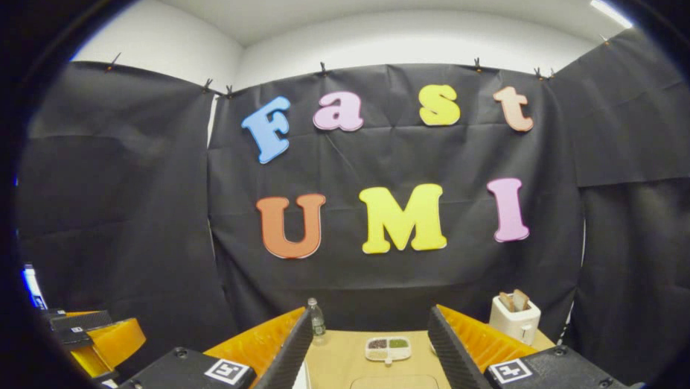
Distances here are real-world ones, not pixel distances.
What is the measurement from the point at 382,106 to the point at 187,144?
1.006 metres

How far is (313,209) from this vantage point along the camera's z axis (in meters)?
1.033

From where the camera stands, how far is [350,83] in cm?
113.0

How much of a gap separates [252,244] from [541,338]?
4.179 ft

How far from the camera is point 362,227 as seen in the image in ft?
3.240

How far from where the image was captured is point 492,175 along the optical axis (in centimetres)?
91.5

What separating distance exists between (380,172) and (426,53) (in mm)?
1110

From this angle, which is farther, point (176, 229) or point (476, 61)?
point (476, 61)

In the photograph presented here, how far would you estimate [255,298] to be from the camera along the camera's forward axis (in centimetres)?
100.6

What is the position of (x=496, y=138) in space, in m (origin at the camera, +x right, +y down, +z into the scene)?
(0.704, -0.326, 0.939)

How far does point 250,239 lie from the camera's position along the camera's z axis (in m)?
1.036

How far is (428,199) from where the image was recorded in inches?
37.96

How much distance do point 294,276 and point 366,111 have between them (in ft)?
3.045

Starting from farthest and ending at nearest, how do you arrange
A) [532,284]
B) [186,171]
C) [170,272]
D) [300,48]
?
[300,48]
[186,171]
[170,272]
[532,284]

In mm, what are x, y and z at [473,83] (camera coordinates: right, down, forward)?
(662, -712, 1028)

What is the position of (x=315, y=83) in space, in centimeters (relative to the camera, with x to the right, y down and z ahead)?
(-17.0, -68.2, 116.4)

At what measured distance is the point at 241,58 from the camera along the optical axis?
1.730 meters

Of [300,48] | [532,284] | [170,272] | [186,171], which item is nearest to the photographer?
[532,284]

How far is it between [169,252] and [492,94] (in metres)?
1.855

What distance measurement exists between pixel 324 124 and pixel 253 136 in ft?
1.208

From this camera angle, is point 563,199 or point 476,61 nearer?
point 563,199

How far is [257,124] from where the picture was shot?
44.25 inches

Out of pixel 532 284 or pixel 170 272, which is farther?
pixel 170 272
